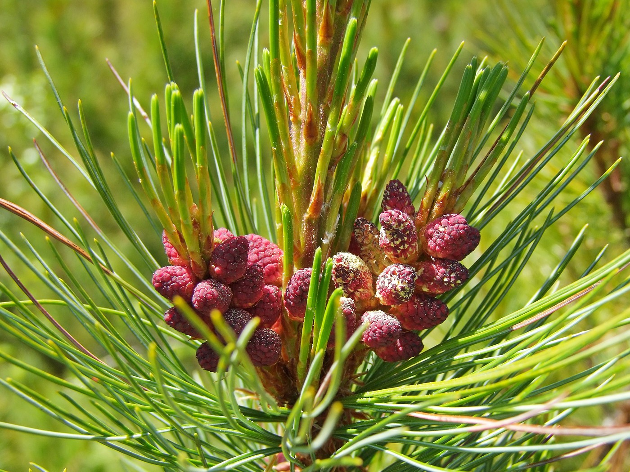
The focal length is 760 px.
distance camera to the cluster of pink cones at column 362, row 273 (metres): 0.152
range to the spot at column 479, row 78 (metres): 0.151
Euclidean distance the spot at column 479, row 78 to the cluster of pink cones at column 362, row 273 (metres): 0.045
